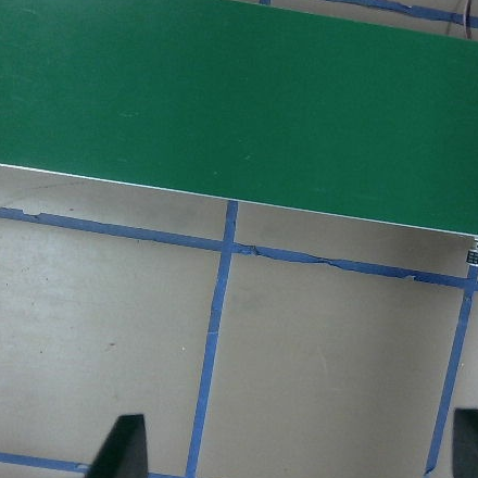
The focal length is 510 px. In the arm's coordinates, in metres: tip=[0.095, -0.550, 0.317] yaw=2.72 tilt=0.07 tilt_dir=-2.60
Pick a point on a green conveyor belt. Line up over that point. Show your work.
Green conveyor belt: at (100, 79)
Going straight down, the gripper lands at: (259, 282)
Gap right in the picture: about -0.120 m
Gap up in the picture: about 0.172 m
Picture right, in the arm's axes = (cos(yaw), sin(yaw)) = (cos(2.72), sin(2.72)) = (-0.912, 0.409)
Picture up, in the arm's axes = (-sin(yaw), cos(yaw)) = (-0.409, -0.912)
Move = gap right * picture right + gap up * picture up = -0.120 * (-0.912, 0.409) + 0.172 * (-0.409, -0.912) = (0.039, -0.206) m
New position = tip + move = (0.095, -0.550) + (0.039, -0.206) = (0.134, -0.756) m
Distance to move = sqrt(0.039^2 + (-0.206)^2) = 0.210 m
Already lined up (within 0.02 m)? 0.210 >= 0.02, so no
